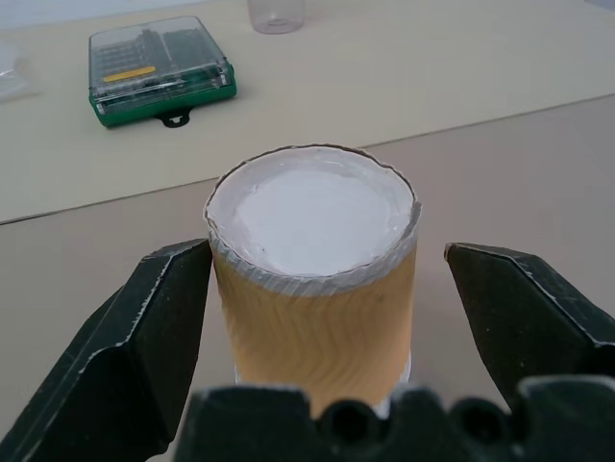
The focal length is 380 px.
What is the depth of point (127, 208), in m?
0.223
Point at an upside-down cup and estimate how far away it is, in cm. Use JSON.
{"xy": [314, 279], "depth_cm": 7.9}
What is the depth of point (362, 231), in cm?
8.8
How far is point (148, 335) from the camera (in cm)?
6.1
